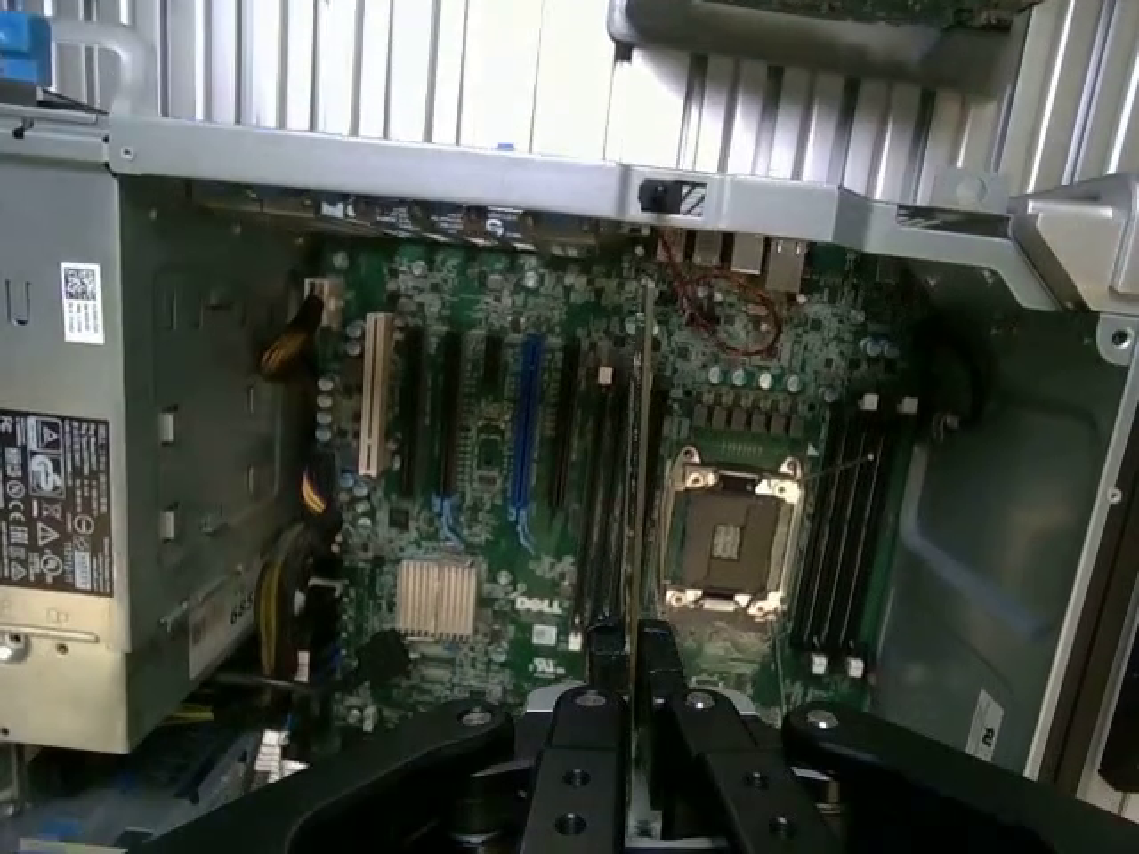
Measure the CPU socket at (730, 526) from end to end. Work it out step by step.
Actual span ≈ 8.3 cm
Edges: (721, 613), (737, 468)
Span in the image = √((737 − 721)² + (613 − 468)²) = 146 px
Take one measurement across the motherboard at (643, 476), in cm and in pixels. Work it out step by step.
Actual span ≈ 30.7 cm
Edges: (335, 485), (902, 470)
Span in the image = √((902 − 335)² + (485 − 470)²) = 567 px
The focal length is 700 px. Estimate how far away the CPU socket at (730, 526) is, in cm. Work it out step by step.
Depth = focal length × actual span / span in the image = 700 × 8.3 / 146 = 39.8 cm
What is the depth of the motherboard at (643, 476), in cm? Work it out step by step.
Depth = focal length × actual span / span in the image = 700 × 30.7 / 567 = 37.9 cm
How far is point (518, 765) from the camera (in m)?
0.098
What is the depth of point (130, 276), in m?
0.228
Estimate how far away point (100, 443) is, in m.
0.234
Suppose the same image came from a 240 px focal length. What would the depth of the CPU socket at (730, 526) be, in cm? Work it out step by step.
Depth = focal length × actual span / span in the image = 240 × 8.3 / 146 = 13.6 cm
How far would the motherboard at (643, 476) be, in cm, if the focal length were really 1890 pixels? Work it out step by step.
Depth = focal length × actual span / span in the image = 1890 × 30.7 / 567 = 102.3 cm
